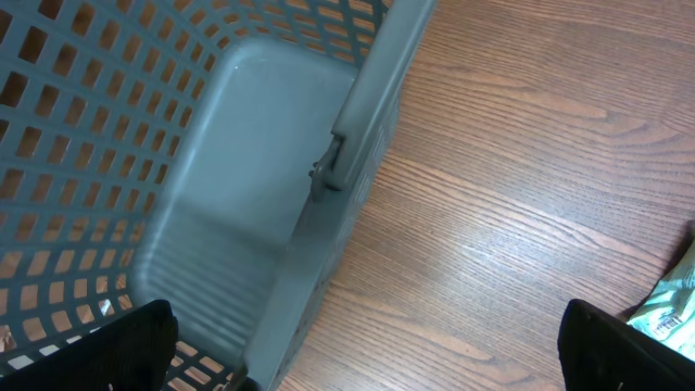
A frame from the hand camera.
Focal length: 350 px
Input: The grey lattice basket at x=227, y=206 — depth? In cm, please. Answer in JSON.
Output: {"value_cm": 41.7}
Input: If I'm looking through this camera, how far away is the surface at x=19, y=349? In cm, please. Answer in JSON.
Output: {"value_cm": 27.3}
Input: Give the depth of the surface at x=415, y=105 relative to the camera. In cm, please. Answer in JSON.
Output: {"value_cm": 41.2}
